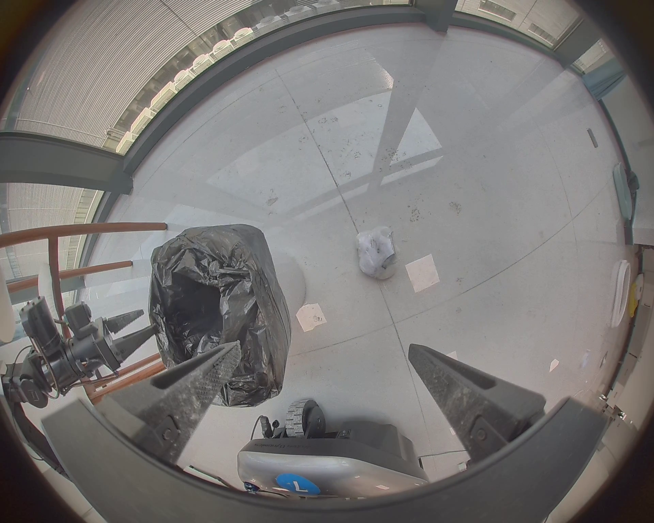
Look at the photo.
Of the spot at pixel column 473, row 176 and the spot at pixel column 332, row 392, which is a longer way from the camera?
spot at pixel column 332, row 392

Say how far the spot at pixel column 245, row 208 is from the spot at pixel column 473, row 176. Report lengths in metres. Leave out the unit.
0.599

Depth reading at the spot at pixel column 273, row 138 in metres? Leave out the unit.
0.407

